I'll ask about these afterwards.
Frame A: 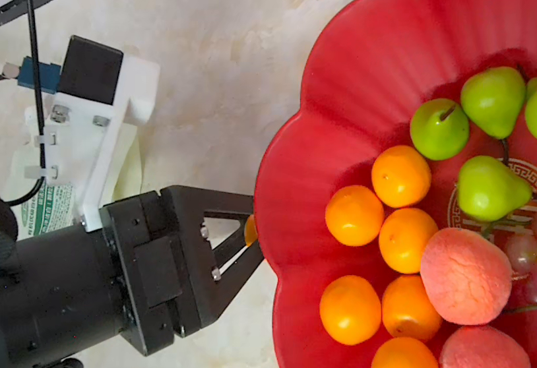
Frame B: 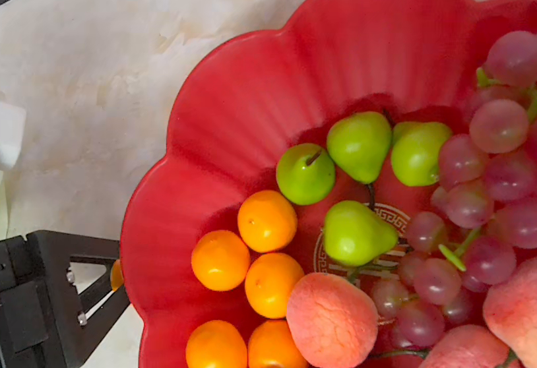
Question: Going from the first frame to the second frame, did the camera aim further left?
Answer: no

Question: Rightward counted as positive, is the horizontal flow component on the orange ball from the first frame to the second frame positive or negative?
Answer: negative

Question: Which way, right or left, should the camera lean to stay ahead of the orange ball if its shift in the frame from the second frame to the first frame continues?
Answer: right

